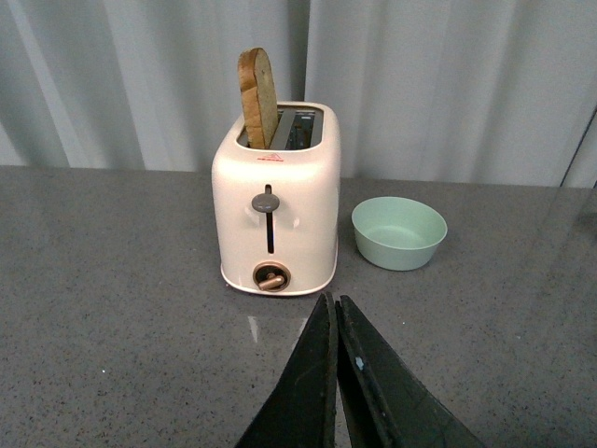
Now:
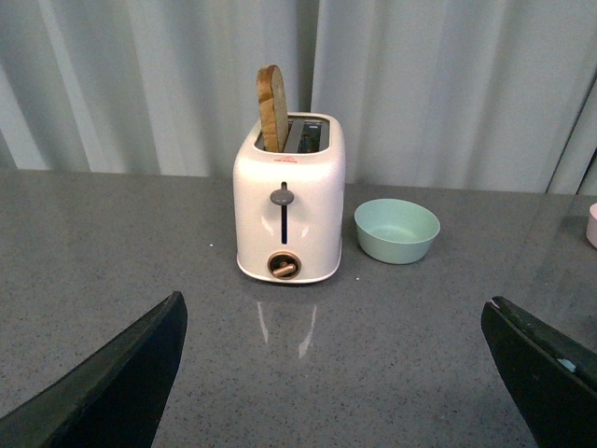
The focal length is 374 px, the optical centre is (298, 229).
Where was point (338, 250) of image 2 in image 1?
[332, 257]
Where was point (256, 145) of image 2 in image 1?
[238, 140]
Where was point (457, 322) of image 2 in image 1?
[466, 340]
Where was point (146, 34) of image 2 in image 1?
[121, 14]
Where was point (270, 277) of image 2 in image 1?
[257, 289]
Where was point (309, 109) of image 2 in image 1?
[302, 97]
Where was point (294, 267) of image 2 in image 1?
[282, 279]
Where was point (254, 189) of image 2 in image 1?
[235, 193]
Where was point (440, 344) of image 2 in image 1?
[448, 367]
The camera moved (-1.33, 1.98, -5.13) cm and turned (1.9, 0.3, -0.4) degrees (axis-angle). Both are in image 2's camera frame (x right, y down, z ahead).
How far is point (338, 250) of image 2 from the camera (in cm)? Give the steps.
In image 1: (332, 257)
Lens distortion: small
With the camera's turn undone = (332, 257) rotated by (-1.9, -0.3, 0.4) degrees = (330, 270)
Shift in y = 270 - 250 = 20 px
Pixels from centre = 270 - 229 = 41 px
Depth = (focal length * move down - pixels from centre * move ahead) / shift = (374 * 1.98 - 41 * (-5.13)) / 20 = (740.52 - (-210.33)) / 20 = 950.85 / 20 = 47.5 cm
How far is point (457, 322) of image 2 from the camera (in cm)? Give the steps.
In image 1: (466, 340)
Lens distortion: small
With the camera's turn undone = (466, 340) rotated by (-1.9, -0.3, 0.4) degrees = (465, 355)
Shift in y = 355 - 322 = 33 px
Pixels from centre = 355 - 229 = 126 px
Depth = (focal length * move down - pixels from centre * move ahead) / shift = (374 * 1.98 - 126 * (-5.13)) / 33 = (740.52 - (-646.38)) / 33 = 1386.9 / 33 = 42.0 cm
